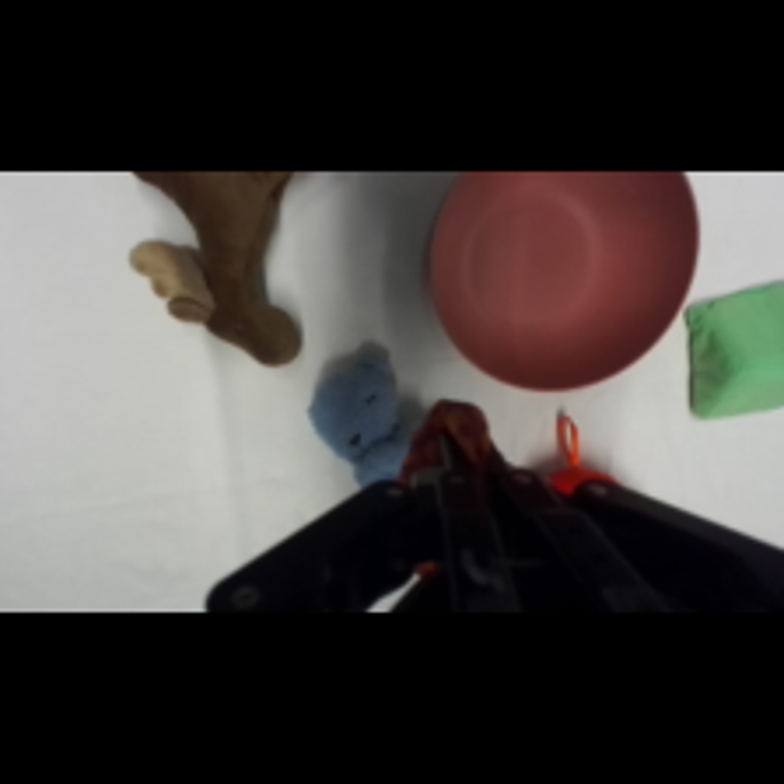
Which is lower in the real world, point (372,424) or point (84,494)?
Point (84,494)
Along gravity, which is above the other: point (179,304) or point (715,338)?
Point (179,304)
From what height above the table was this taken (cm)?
34.5cm
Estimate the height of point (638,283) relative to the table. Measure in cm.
2.4cm
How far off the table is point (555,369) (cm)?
3.8cm
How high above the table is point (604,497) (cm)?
24.6cm
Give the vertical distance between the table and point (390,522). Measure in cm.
25.2cm
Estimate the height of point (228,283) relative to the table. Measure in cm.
4.6cm
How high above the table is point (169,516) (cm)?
0.0cm
